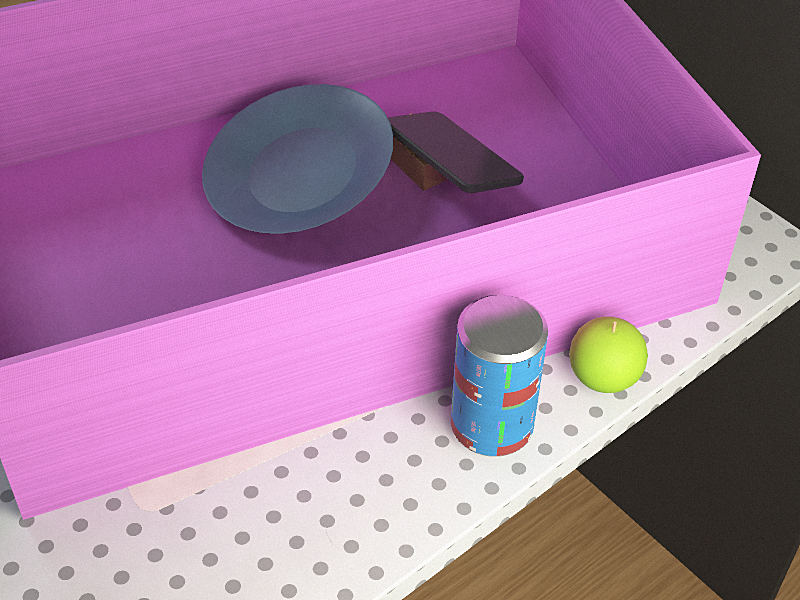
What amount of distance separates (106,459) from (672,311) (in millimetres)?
485

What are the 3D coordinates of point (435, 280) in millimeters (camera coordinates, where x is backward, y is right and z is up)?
(-944, 26, 14)

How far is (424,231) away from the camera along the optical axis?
1.16 m

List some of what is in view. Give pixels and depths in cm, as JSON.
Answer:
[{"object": "plate", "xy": [297, 158], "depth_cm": 120.1}]

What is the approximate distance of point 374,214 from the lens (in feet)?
3.86

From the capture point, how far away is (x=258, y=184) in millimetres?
1192

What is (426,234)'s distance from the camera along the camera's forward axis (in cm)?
116.1

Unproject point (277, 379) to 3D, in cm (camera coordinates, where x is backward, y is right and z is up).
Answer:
(-95.4, -9.1, -5.9)

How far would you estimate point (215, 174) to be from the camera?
1192 mm

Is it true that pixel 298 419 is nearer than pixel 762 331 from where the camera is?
Yes

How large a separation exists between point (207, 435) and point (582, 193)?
44.0 centimetres

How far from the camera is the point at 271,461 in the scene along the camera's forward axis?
3.263 ft

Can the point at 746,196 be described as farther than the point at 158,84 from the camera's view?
No

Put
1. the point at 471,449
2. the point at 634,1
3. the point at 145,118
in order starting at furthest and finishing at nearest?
1. the point at 634,1
2. the point at 145,118
3. the point at 471,449

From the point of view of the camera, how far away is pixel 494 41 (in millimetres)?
1339

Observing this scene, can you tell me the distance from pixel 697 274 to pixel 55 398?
0.53 metres

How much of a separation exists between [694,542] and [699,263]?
955 millimetres

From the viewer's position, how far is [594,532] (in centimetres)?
200.1
